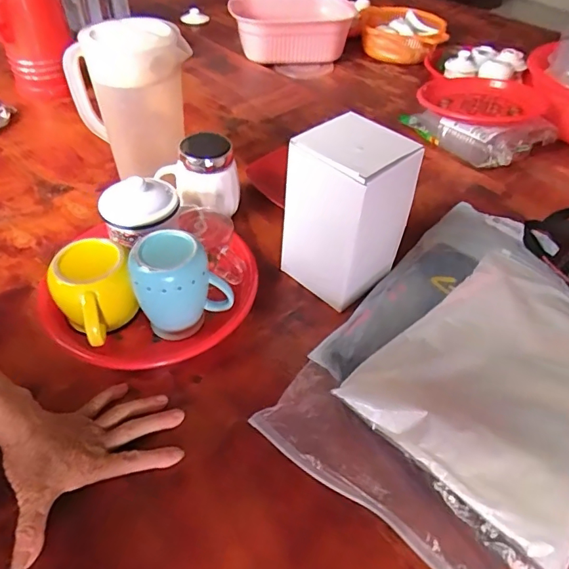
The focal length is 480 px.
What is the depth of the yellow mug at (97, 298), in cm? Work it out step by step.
Endpoints: (67, 244), (125, 325)
Real size ≈ 11.2 cm
Apparent size = √((125 - 67)² + (325 - 244)²) = 100 px
Depth = focal length · real size / apparent size = 480 · 11.2 / 100 = 53.8 cm
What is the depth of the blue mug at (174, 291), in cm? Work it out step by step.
Endpoints: (141, 237), (201, 325)
Real size ≈ 12.0 cm
Apparent size = √((201 - 141)² + (325 - 237)²) = 107 px
Depth = focal length · real size / apparent size = 480 · 12.0 / 107 = 53.8 cm
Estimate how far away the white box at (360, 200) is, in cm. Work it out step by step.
Endpoints: (344, 113), (344, 309)
Real size ≈ 23.9 cm
Apparent size = 309 - 113 = 196 px
Depth = focal length · real size / apparent size = 480 · 23.9 / 196 = 58.5 cm
